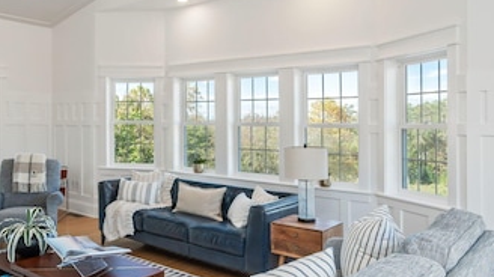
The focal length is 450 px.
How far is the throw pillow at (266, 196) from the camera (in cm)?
427.7
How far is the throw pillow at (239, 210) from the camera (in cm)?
417.6
